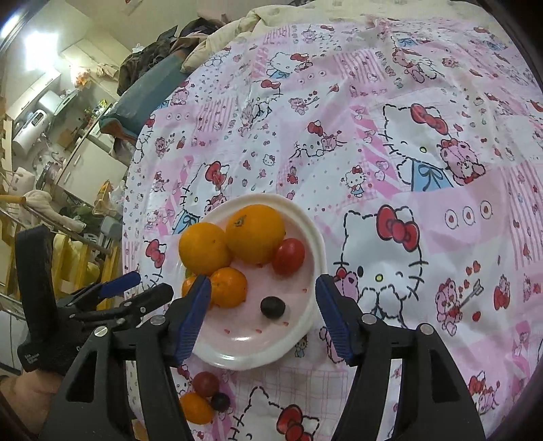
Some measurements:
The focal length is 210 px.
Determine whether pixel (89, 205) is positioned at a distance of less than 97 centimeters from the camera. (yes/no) no
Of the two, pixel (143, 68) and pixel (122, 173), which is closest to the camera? pixel (143, 68)
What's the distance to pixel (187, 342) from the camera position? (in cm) 7.4 centimeters
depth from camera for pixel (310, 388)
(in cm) 14.0 centimeters
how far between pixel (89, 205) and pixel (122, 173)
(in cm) 68.1 centimeters
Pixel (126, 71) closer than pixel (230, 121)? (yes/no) no
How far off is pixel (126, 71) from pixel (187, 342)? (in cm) 96.4 centimeters
